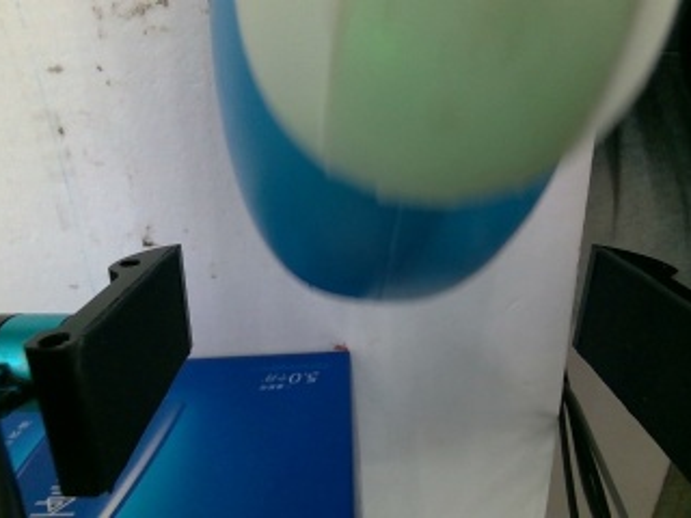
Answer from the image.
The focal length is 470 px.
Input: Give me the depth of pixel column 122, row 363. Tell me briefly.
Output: About 0.076m from the camera.
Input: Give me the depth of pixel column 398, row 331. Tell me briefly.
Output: About 0.302m from the camera.
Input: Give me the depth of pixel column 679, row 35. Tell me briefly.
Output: About 0.361m from the camera.
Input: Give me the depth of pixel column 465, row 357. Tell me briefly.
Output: About 0.309m from the camera.
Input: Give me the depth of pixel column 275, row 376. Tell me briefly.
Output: About 0.282m from the camera.
